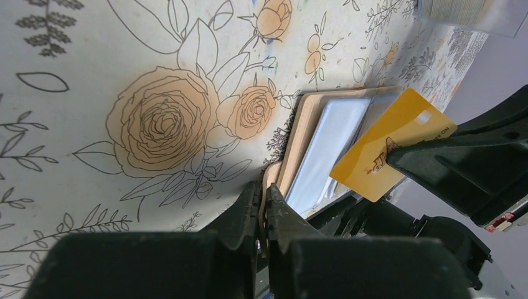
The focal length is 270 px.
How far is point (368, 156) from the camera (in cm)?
20.3
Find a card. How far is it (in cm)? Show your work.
Position in the image: (411, 124)
Opposite edges: (353, 190), (433, 106)
Apparent size = √((433 - 353)² + (190 - 106)²) = 116 px
Actual size ≈ 8.4 cm
Distance = focal length · actual size / apparent size = 270 · 8.4 / 116 = 19.6 cm
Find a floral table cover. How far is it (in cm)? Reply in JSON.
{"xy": [152, 86], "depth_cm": 8.1}
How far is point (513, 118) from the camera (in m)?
0.192
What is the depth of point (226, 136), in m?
0.116
